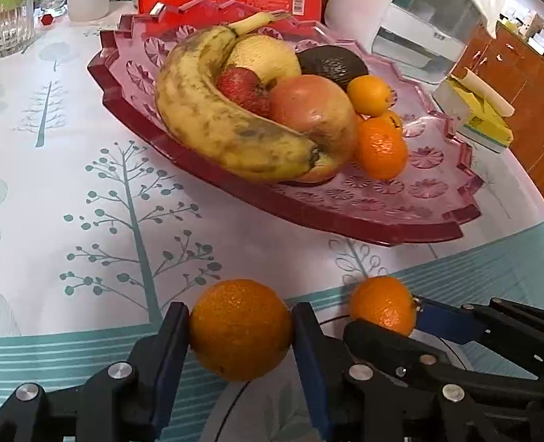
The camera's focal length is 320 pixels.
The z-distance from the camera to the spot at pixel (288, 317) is 11.2 centimeters.
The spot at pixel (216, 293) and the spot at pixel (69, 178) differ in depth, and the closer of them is the spot at pixel (216, 293).
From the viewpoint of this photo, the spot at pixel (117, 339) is 12.4 centimeters away.
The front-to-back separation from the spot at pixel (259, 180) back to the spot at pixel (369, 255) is 7.4 centimeters.
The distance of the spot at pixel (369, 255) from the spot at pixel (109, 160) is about 18.2 centimeters.
